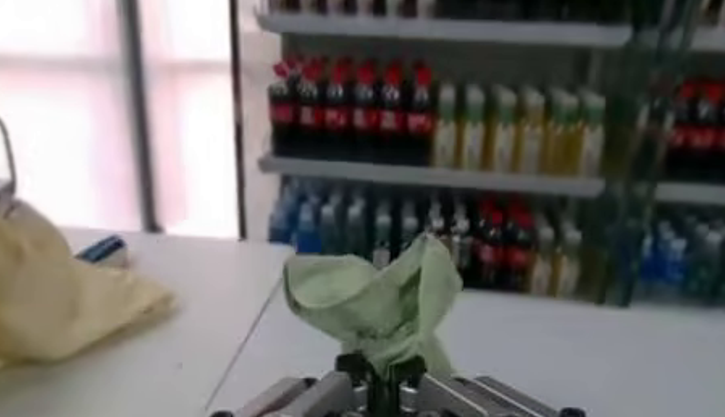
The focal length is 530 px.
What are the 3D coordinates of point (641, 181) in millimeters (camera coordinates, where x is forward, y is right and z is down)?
(1246, 643, -60)

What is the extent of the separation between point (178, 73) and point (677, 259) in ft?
5.94

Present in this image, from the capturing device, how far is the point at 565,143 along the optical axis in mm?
1357

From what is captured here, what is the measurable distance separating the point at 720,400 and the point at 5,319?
63.3cm

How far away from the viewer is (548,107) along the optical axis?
1.39 meters

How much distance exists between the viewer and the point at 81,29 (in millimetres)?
2042

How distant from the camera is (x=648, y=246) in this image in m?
1.42

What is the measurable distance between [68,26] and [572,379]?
7.262 feet

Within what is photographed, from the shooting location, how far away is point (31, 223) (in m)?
0.51

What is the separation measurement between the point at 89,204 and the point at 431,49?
1615 millimetres

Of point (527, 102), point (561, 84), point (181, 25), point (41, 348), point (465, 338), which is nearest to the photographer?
point (41, 348)

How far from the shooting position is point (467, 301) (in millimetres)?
610

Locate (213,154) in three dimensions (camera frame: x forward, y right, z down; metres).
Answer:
(2.170, -0.608, -0.219)

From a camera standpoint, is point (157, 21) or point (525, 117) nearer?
point (525, 117)

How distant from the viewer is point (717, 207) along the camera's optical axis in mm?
1574

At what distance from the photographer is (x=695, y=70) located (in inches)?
60.56

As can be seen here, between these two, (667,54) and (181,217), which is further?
(181,217)
